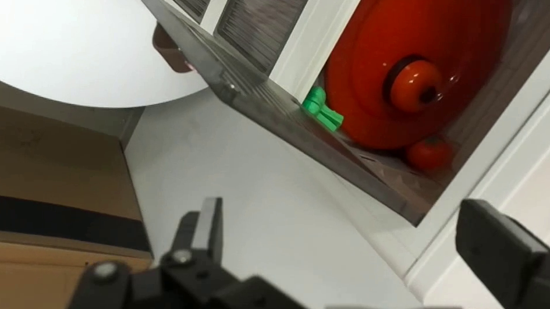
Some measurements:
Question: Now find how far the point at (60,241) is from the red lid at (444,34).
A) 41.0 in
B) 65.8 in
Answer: A

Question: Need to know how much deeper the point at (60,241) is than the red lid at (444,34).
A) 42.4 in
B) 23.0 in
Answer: B

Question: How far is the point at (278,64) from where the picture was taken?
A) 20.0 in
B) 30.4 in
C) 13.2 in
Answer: A

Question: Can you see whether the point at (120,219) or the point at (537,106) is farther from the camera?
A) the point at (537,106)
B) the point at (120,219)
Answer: B

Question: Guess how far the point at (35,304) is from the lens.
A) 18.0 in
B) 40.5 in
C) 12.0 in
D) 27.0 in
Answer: B

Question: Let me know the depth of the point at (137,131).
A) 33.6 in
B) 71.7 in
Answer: B

